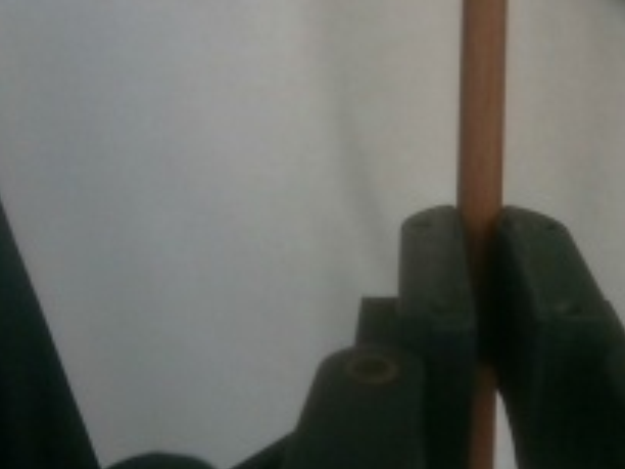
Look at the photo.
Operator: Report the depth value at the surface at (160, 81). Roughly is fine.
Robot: I'd estimate 6 in.
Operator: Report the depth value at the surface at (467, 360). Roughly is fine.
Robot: I'd estimate 3 in.
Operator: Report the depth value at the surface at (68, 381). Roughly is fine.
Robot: I'd estimate 6 in.
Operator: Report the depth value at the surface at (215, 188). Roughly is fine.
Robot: I'd estimate 6 in.
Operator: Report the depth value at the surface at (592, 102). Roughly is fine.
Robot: I'd estimate 6 in.
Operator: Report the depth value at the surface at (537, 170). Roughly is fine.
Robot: I'd estimate 6 in.
